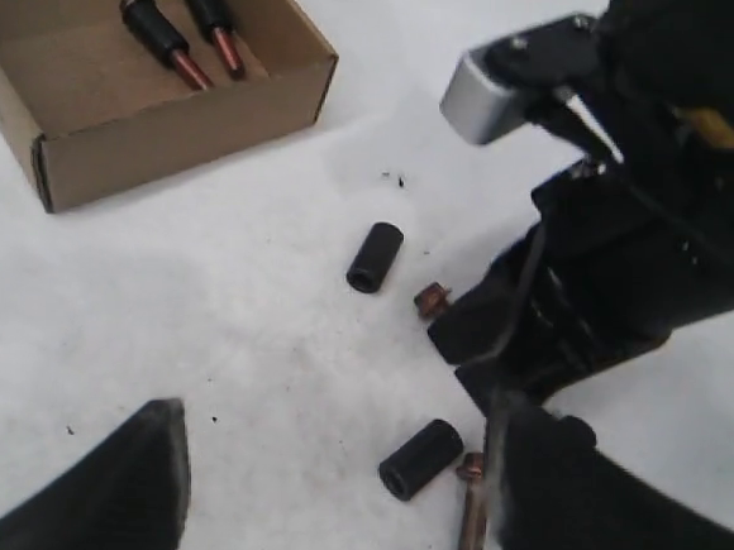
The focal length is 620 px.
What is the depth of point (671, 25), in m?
0.161
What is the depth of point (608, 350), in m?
0.223
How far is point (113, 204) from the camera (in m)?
0.286
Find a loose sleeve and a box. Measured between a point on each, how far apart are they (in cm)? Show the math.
Loose sleeve: pixel (419, 460), depth ≈ 24.5 cm
Box: pixel (179, 130), depth ≈ 27.7 cm
Offset in the image plane ≈ 17.0 cm
Depth offset = 27.7 - 24.5 = 3.2 cm
Distance = √(offset in the image plane² + depth offset²) = √(17.0² + 3.2²) = 17.3 cm
